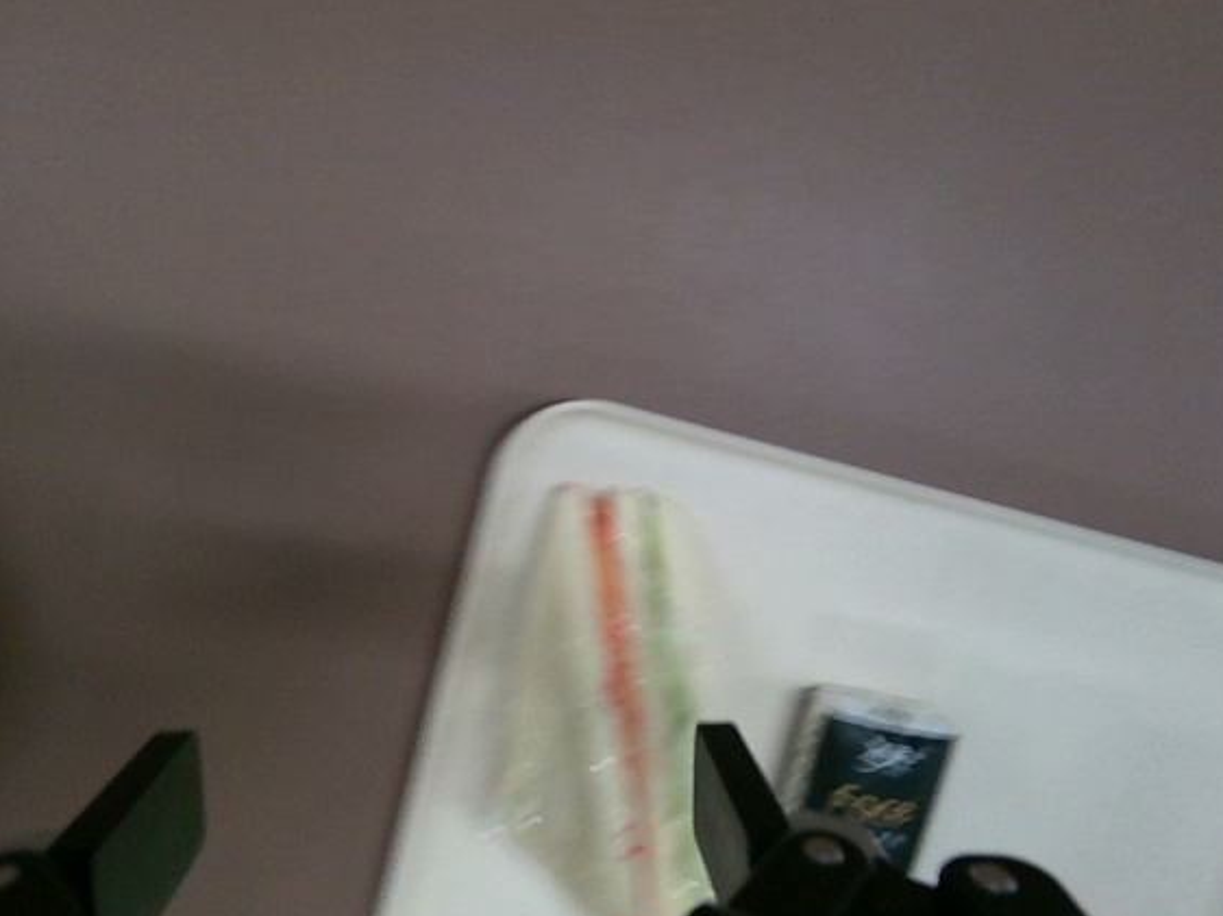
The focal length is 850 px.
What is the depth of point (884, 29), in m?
0.32
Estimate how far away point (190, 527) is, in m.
0.33
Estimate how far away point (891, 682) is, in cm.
35.4
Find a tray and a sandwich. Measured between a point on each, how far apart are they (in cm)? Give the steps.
Tray: pixel (1078, 640), depth ~ 35.6 cm
Sandwich: pixel (608, 706), depth ~ 34.5 cm
Gap across the image ~ 20.2 cm
Depth gap = 35.6 - 34.5 = 1.1 cm
Total distance = sqrt(gap across the image**2 + depth gap**2) = sqrt(20.2**2 + 1.1**2) = 20.2 cm
